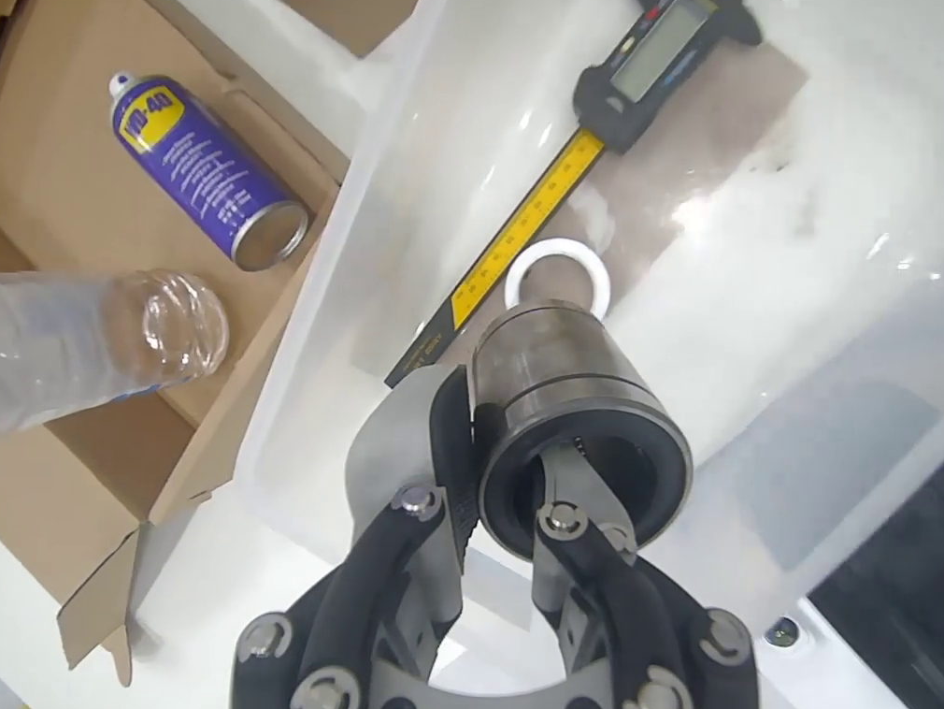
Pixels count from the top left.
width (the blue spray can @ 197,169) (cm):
4
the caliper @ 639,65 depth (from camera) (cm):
18
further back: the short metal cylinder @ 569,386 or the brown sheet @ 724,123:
brown sheet
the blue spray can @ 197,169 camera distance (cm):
20
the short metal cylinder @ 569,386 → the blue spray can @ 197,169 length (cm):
21
